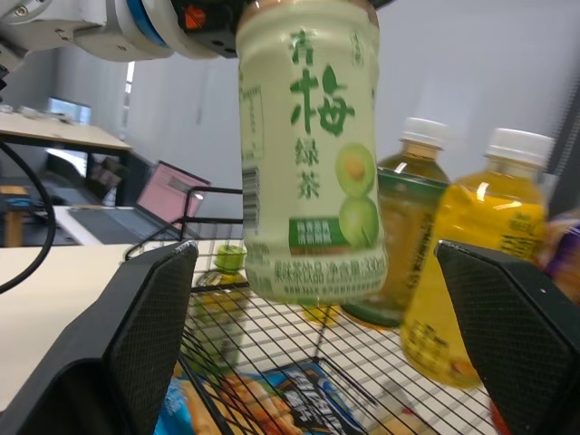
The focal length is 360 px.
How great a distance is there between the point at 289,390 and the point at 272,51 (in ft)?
1.012

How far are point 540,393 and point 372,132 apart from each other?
0.312ft

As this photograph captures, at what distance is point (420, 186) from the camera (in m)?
0.229

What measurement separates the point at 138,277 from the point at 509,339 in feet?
0.249

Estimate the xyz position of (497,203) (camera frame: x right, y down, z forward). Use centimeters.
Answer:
(10.9, -0.9, 18.5)

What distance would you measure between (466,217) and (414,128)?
0.261ft

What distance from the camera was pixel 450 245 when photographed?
0.100 m

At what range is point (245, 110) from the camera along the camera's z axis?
0.447 ft

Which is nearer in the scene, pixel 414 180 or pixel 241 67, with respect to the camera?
pixel 241 67

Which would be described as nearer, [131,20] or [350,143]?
[350,143]

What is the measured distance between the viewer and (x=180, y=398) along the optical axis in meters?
0.253

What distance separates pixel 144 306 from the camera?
67 millimetres

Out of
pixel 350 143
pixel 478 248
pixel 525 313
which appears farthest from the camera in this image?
pixel 350 143

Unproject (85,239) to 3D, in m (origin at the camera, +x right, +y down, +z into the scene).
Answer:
(-0.575, 0.056, 0.988)

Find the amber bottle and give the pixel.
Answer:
(409,246)

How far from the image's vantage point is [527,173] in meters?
0.190

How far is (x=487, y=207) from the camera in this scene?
0.613 ft

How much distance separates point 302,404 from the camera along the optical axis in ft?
1.060
